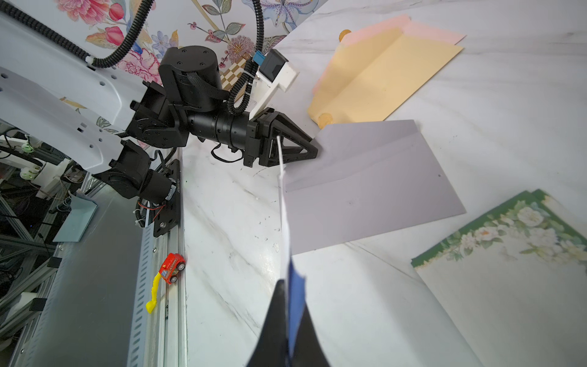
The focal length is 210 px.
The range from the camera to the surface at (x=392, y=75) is 13.6 inches.
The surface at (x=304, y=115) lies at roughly 16.1 inches from the camera.
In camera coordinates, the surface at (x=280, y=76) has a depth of 9.9 inches.
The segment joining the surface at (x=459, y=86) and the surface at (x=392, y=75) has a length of 3.8 inches.
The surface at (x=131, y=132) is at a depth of 10.8 inches.
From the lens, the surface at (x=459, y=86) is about 11.2 inches away.
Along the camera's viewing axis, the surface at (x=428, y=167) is 10.0 inches out.
